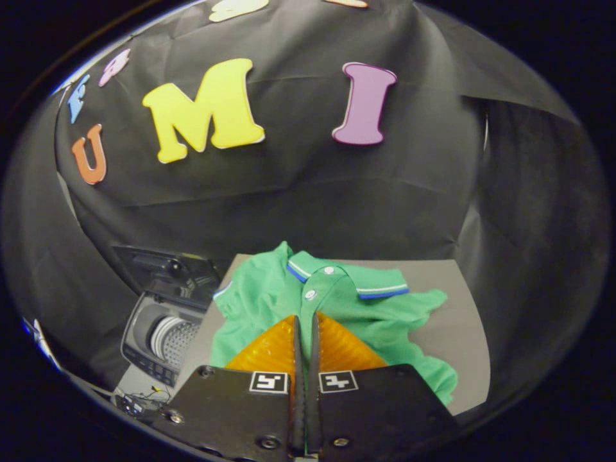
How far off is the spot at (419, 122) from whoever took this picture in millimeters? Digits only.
398
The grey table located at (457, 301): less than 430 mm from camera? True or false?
true
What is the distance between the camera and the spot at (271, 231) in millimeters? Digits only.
677
